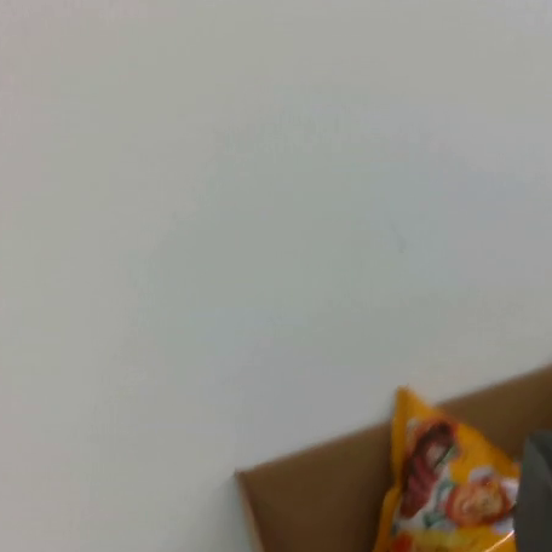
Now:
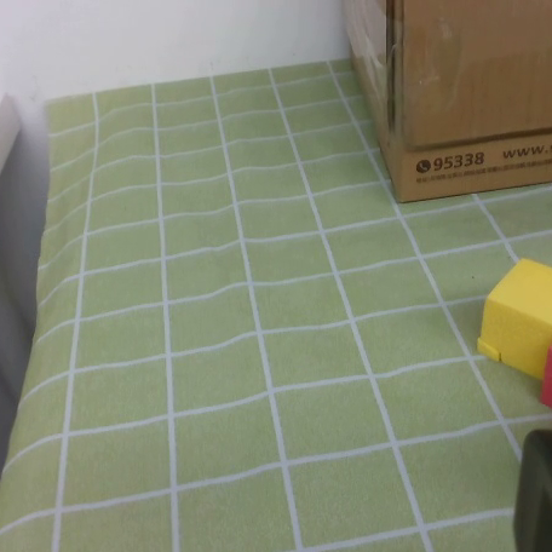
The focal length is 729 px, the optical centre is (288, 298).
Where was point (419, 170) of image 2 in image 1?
out of view
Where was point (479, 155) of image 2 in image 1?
out of view
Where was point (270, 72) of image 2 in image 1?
out of view
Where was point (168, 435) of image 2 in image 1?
out of view
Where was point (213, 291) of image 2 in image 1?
out of view
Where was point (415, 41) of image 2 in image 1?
out of view
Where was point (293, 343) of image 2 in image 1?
out of view
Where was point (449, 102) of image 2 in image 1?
out of view
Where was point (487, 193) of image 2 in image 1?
out of view
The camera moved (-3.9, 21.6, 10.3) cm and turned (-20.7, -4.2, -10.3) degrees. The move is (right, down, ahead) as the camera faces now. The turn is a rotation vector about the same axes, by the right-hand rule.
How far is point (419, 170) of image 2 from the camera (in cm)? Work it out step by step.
Match in image 1: out of view, so can't triangulate
Estimated depth ≈ 43.9 cm
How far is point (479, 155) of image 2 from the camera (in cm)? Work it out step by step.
Match in image 1: out of view, so can't triangulate
Estimated depth ≈ 43.3 cm
